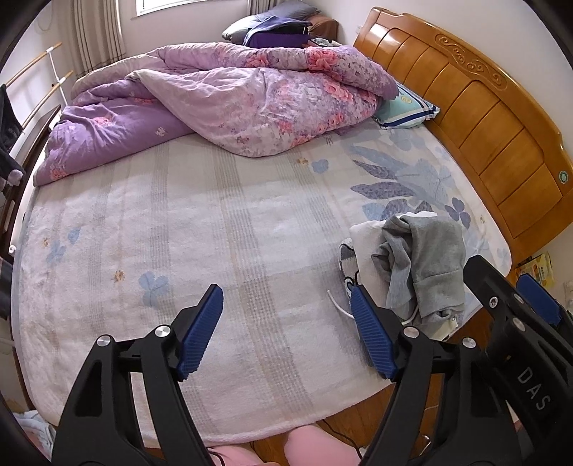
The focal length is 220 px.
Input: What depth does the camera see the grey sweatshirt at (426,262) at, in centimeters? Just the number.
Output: 33
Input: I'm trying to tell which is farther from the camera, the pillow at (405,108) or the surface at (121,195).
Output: pillow at (405,108)
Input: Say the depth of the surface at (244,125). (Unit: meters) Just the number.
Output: 0.62
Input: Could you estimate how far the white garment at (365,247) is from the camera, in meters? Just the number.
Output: 0.41
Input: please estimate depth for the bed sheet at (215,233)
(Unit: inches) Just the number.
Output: 21
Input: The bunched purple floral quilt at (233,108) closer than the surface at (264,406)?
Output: no
